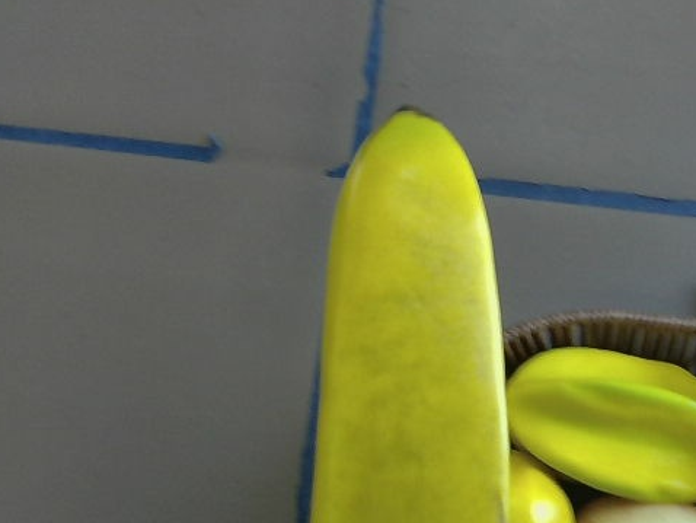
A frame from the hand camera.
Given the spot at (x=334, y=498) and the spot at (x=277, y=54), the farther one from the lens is the spot at (x=277, y=54).
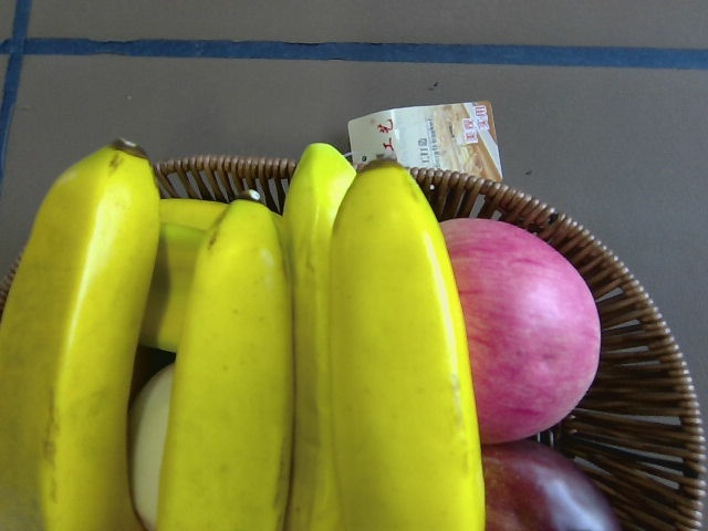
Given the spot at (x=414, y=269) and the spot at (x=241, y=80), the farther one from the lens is the spot at (x=241, y=80).
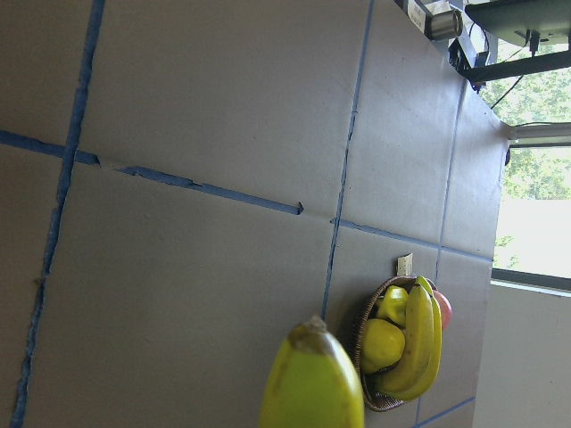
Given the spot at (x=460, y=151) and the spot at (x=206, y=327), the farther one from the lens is the spot at (x=460, y=151).
